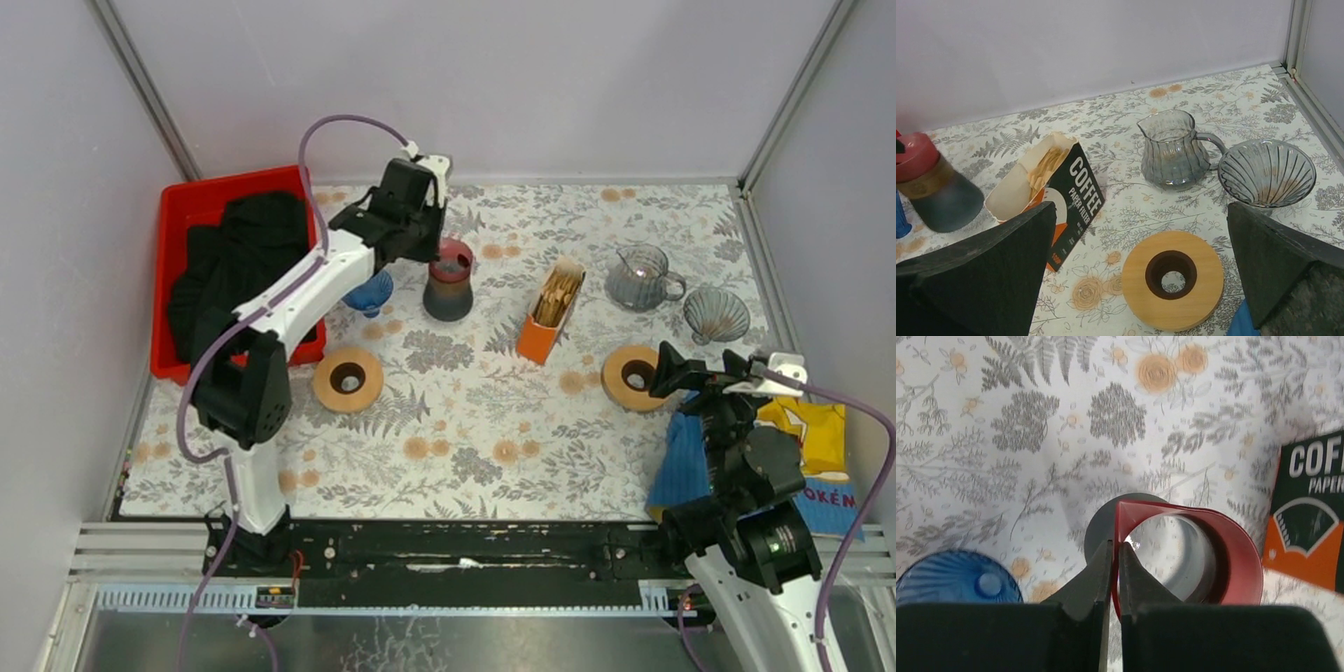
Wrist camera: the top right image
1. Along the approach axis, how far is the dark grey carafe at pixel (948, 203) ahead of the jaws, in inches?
~6.0in
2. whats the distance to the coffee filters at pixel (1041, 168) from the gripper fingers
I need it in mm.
~284mm
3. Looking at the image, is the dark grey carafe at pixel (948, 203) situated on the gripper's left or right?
left
